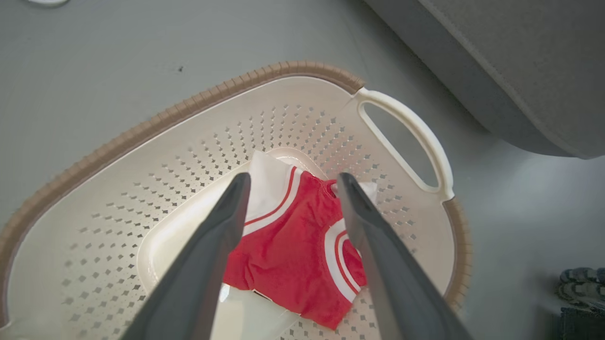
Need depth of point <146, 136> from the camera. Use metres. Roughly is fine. Around 0.17 metres.
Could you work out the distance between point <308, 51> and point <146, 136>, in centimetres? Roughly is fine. Around 31 centimetres.
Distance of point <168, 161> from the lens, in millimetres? Around 209 millimetres.
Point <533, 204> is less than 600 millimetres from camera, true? Yep.
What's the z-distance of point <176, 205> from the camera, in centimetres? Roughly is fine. Around 27 centimetres.
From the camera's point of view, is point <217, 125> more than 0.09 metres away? Yep.
